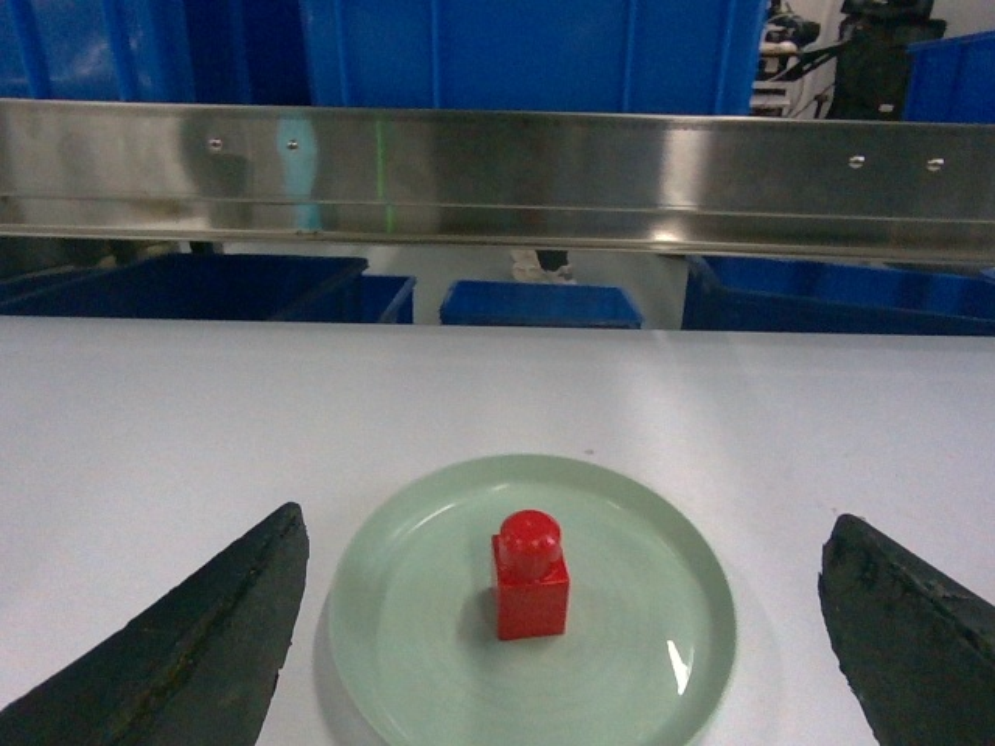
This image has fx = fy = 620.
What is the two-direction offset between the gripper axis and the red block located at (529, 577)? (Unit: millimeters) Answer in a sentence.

The alignment correction needed for the red block located at (529, 577) in gripper coordinates is 2 millimetres to the left and 133 millimetres down.

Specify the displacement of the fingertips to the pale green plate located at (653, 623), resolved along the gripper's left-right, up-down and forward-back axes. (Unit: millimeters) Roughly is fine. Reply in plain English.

To get to the pale green plate located at (653, 623): 57 millimetres to the right, 171 millimetres down and 119 millimetres forward.

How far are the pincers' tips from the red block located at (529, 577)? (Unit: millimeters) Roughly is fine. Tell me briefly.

My estimate: 174 millimetres.

